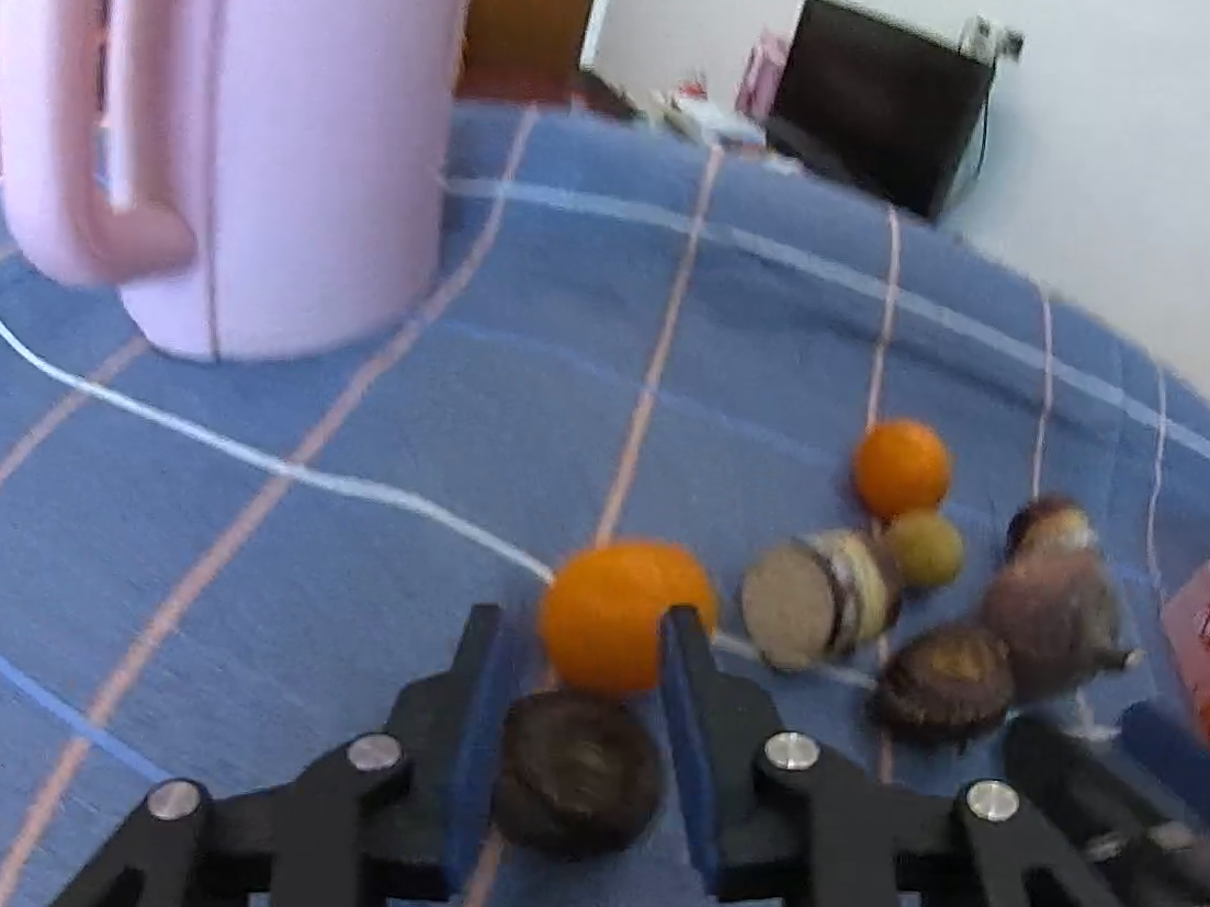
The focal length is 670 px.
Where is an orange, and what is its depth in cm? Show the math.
Position in the image: (605, 604)
Edges: (559, 673), (686, 551)
Size in pixels = sqrt((686 - 559)^2 + (673 - 551)^2) = 176 px
Real size ≈ 3.9 cm
Depth = focal length * real size / size in pixels = 670 * 3.9 / 176 = 14.8 cm
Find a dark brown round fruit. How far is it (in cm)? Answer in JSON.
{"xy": [580, 772], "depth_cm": 11.8}
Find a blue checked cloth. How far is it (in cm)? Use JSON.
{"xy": [13, 589], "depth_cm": 12.4}
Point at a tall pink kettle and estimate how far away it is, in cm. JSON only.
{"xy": [318, 109], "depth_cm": 16.9}
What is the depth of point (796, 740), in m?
0.078
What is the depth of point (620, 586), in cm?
14.2
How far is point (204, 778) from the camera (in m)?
0.108
